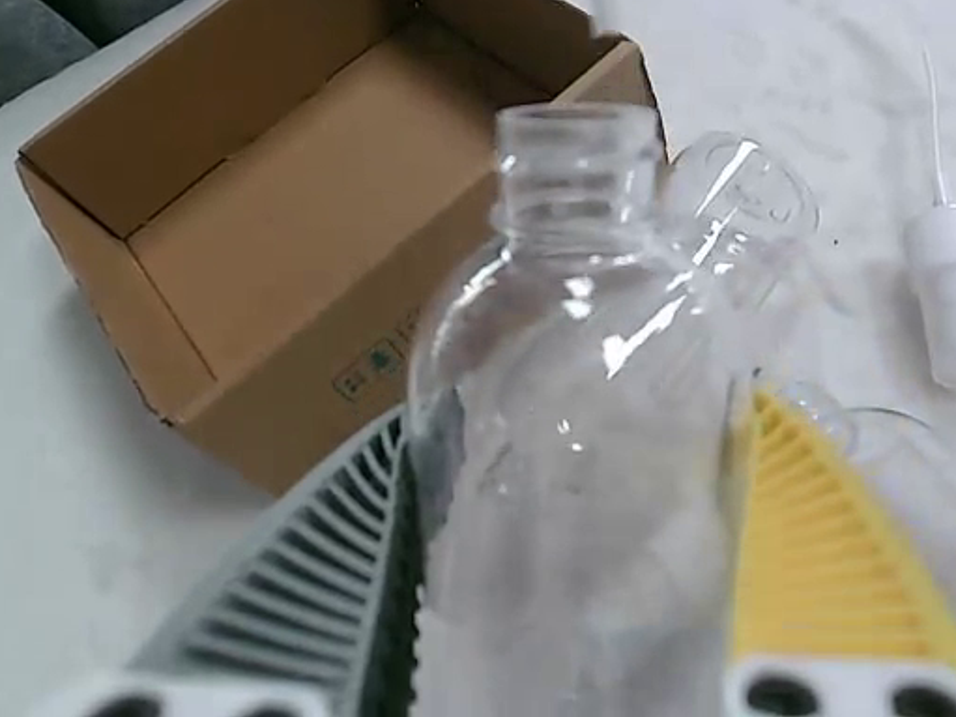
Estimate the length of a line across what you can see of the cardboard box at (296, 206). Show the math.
Actual size: about 19.2 cm
Endpoints: (116, 347), (559, 2)
Size in pixels = sqrt((559 - 116)^2 + (347 - 2)^2) = 561 px
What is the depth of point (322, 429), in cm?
27.5
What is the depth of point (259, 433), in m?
0.261
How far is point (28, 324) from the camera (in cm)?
37.2
